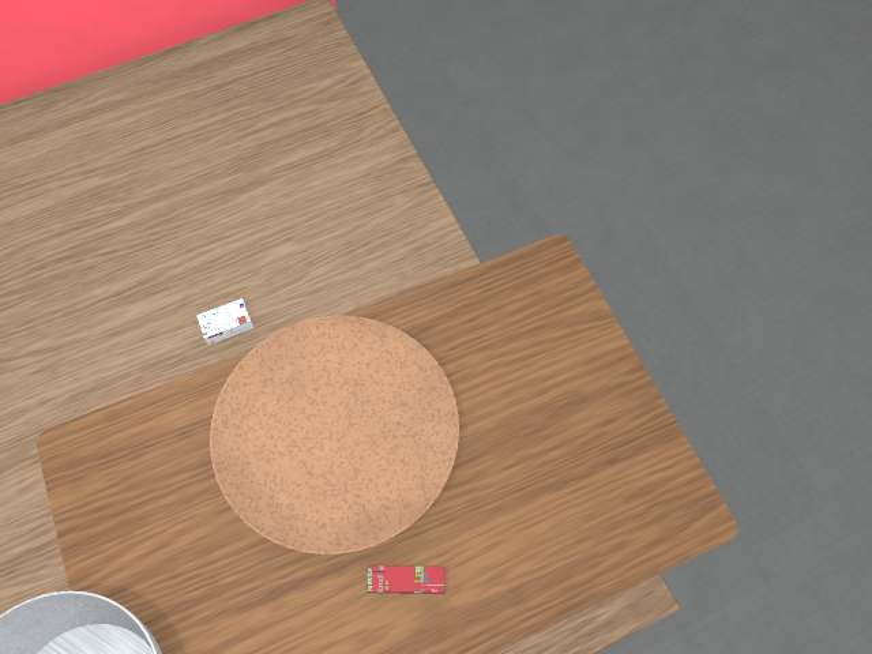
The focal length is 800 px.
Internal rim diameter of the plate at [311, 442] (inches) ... 10
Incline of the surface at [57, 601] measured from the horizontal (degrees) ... 81
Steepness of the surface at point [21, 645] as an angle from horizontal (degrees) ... 73
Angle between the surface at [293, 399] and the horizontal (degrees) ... 0
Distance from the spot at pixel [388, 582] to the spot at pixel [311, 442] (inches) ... 7
